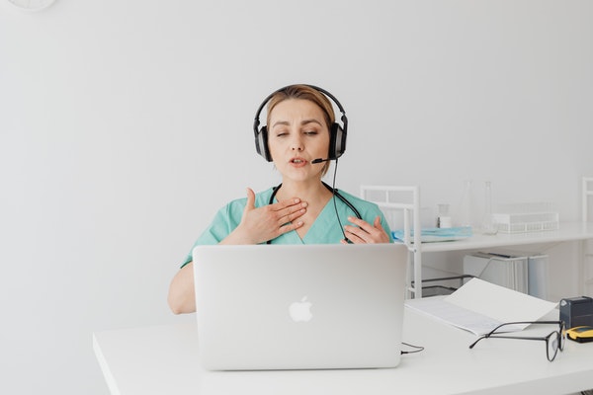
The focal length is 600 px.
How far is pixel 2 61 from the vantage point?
2246mm

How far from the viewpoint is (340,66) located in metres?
2.84

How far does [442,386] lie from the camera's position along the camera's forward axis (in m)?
1.02

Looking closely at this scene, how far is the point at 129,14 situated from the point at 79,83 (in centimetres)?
35

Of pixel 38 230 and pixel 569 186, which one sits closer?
pixel 38 230

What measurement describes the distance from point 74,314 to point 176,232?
1.70 feet

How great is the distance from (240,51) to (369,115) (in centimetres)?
70

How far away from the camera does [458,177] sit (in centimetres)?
314

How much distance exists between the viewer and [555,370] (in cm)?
110

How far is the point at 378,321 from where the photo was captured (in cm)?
105

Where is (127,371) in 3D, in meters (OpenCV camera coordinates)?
(-0.32, 0.33, 1.13)

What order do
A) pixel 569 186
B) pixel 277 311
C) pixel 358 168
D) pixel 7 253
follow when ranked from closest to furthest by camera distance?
pixel 277 311, pixel 7 253, pixel 358 168, pixel 569 186

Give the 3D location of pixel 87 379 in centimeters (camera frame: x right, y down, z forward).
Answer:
(-84, 74, 242)

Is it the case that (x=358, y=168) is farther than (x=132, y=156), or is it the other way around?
(x=358, y=168)

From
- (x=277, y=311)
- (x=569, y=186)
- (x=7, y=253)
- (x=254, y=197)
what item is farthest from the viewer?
(x=569, y=186)

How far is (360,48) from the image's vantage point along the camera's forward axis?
9.45 feet

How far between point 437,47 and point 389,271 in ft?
7.50

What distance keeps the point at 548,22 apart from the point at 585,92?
0.48m

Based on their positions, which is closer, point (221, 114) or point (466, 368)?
point (466, 368)

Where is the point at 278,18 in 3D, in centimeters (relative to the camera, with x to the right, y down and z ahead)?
(-8, -81, 270)

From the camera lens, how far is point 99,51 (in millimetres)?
2395

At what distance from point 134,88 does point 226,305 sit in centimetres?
165

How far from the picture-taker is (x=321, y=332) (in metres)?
1.04
